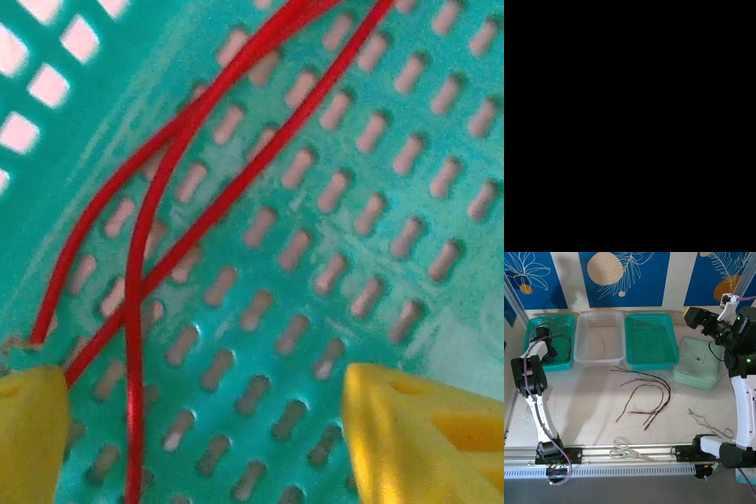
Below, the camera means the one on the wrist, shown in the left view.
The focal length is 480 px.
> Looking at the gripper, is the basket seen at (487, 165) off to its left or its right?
right
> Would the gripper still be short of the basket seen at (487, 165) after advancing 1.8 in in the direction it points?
no
